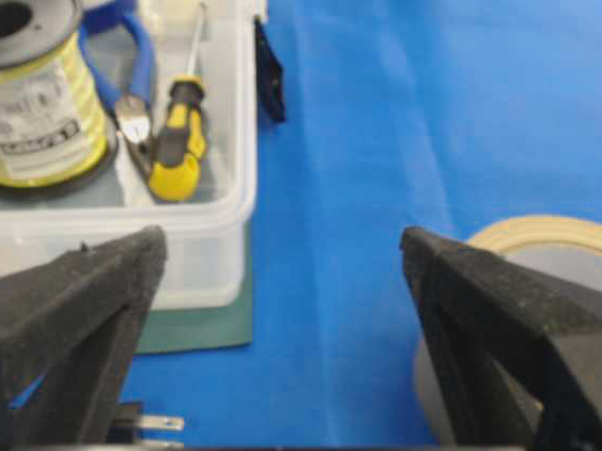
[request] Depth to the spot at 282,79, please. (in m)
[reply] Roughly 0.433 meters from the viewpoint.
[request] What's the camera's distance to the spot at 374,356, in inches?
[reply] About 12.1 inches from the camera.
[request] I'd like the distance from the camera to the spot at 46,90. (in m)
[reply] Approximately 0.321 meters.
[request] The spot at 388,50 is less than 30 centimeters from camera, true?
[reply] No.
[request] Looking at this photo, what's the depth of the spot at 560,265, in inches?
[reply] Close to 11.8 inches.
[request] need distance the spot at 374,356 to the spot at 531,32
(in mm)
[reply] Estimated: 283 millimeters.
